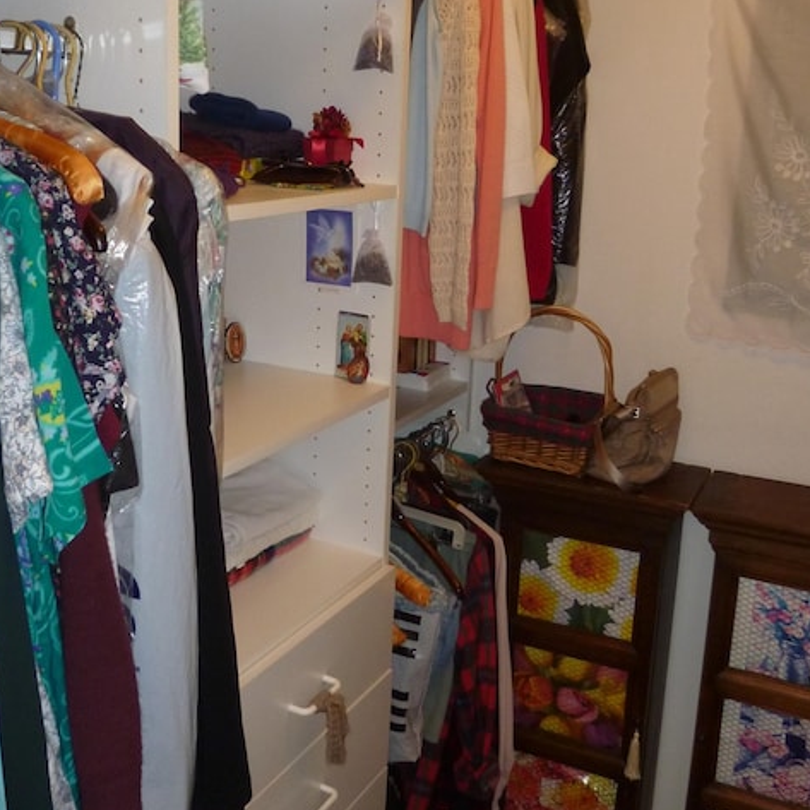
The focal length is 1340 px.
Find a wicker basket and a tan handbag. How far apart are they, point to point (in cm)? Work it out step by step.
Wicker basket: at (552, 415), depth ≈ 309.4 cm
Tan handbag: at (639, 434), depth ≈ 280.9 cm
Gap in the image plane ≈ 14.4 cm
Depth gap = 309.4 − 280.9 = 28.5 cm
Straight-line distance = √(gap in the image plane² + depth gap²) = √(14.4² + 28.5²) = 31.9 cm
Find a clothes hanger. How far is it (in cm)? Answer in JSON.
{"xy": [38, 148], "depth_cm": 155.9}
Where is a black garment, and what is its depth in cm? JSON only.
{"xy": [213, 577], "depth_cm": 171.8}
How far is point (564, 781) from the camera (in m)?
2.97
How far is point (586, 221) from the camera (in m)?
3.07
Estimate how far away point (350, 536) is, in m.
2.55
